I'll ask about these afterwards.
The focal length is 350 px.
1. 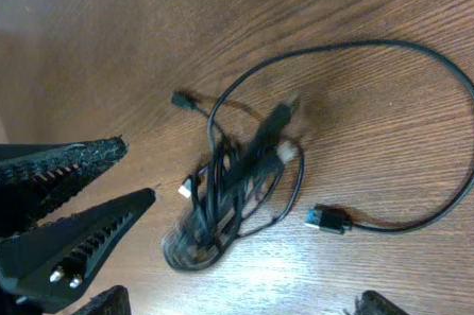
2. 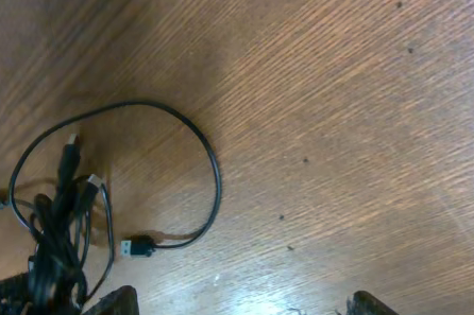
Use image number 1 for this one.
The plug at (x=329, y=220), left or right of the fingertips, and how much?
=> right 0.057 m
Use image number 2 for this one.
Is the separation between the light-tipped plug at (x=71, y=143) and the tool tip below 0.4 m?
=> yes
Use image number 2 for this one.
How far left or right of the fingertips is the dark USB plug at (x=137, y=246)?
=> left 0.089 m
